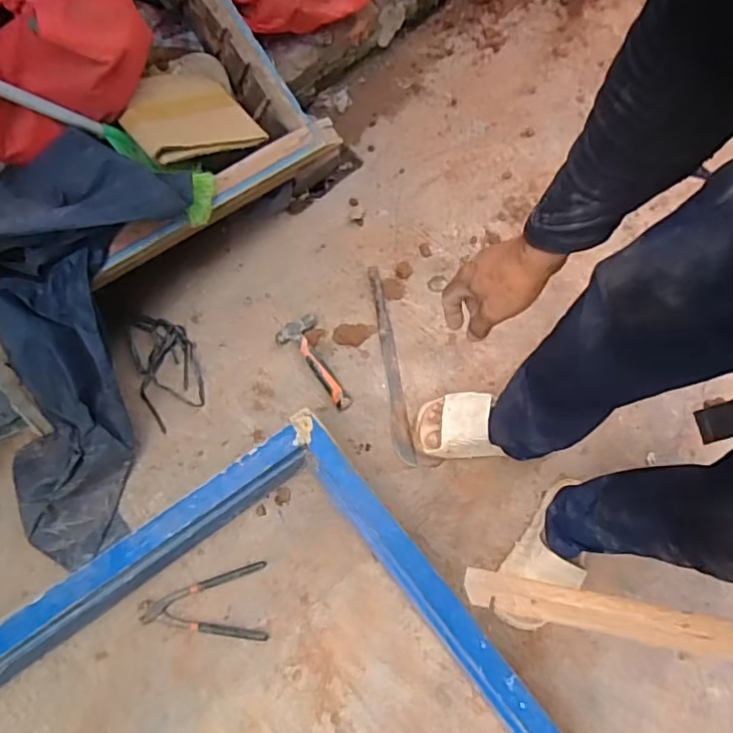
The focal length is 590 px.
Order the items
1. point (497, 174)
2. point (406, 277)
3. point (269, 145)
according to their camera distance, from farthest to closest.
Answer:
point (497, 174), point (406, 277), point (269, 145)

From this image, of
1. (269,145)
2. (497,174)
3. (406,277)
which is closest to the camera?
(269,145)

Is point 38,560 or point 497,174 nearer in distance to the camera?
point 38,560

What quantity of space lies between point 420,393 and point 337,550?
0.345m

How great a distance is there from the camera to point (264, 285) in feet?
4.110

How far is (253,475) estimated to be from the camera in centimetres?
97.9

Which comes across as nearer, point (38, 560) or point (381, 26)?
point (38, 560)

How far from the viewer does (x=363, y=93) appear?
145.4 centimetres

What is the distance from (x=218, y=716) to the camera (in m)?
0.963

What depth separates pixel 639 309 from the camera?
1.761ft

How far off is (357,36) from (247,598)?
1263mm

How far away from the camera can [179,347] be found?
1176mm

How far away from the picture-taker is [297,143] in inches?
45.37

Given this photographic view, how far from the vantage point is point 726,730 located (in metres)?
0.993

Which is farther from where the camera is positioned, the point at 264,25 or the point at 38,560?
the point at 264,25

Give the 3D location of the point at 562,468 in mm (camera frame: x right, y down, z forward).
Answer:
(382, 198, 1141)

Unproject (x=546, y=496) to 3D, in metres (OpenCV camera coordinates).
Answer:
(0.343, 0.247, 1.116)

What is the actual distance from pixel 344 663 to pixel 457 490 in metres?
0.365

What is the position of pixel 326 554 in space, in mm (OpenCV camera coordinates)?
(-73, 344, 1073)

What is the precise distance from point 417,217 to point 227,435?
649mm

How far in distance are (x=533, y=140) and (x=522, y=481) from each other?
86.9 cm

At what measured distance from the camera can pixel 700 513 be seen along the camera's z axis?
0.686 metres

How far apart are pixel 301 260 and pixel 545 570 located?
78.8 cm
